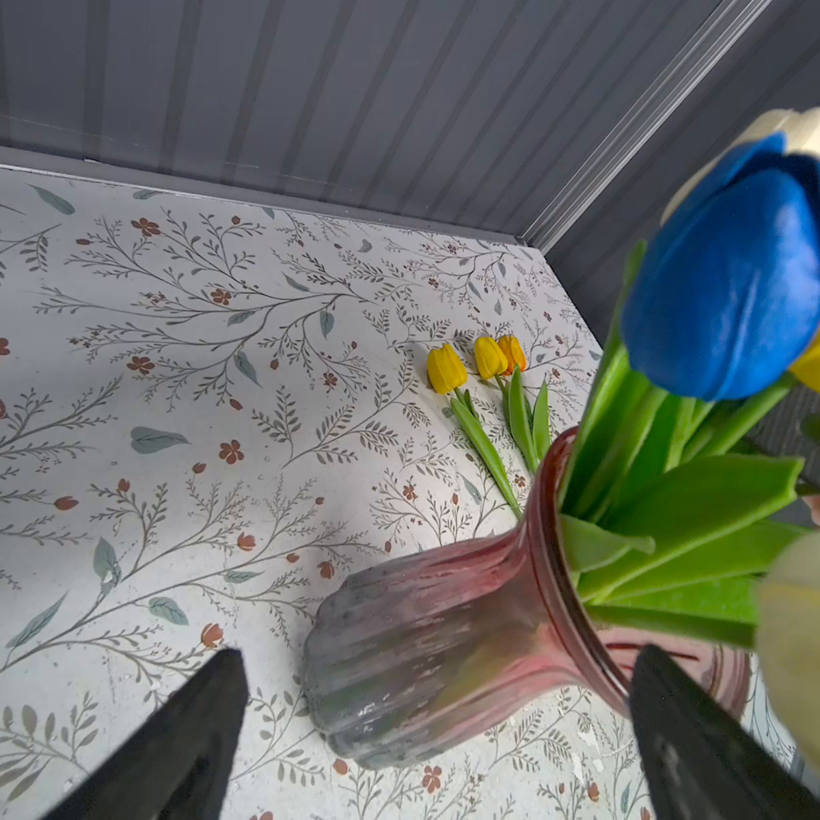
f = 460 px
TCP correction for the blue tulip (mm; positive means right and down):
+48, -70
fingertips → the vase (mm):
105
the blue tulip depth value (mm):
75
